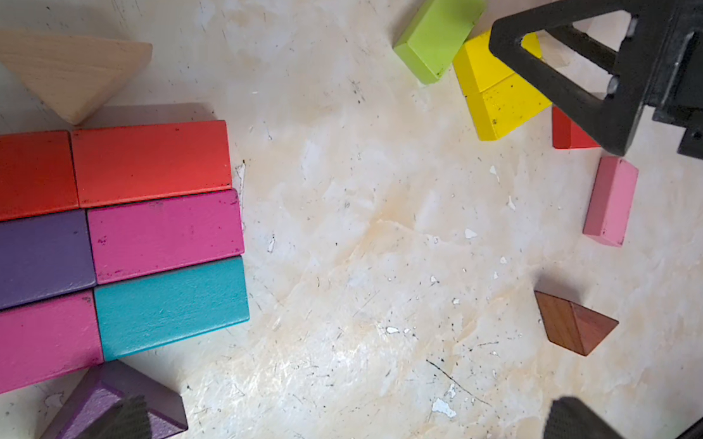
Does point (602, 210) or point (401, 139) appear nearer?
point (401, 139)

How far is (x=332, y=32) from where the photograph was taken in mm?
219

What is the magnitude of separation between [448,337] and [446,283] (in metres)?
0.033

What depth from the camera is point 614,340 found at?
36.3 centimetres

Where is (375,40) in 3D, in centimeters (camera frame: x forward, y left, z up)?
(23.2, -1.3, 9.5)

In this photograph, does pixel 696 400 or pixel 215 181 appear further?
pixel 696 400

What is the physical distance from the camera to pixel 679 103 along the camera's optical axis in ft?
0.550

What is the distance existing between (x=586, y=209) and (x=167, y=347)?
30.5cm

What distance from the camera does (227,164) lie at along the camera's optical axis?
0.186m

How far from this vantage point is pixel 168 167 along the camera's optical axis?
175 mm

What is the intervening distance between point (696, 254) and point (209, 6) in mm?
471

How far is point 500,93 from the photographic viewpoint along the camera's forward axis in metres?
0.259

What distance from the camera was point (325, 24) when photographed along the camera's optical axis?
0.712 feet

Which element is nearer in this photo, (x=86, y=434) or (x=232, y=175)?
(x=86, y=434)

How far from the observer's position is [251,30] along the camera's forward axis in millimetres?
199

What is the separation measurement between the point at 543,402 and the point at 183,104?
1.022 ft

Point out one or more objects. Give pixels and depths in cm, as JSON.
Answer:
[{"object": "six-block slab", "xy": [59, 248], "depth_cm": 16.1}]

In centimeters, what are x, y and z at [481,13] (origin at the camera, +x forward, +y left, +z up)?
(26.6, -8.3, 12.5)
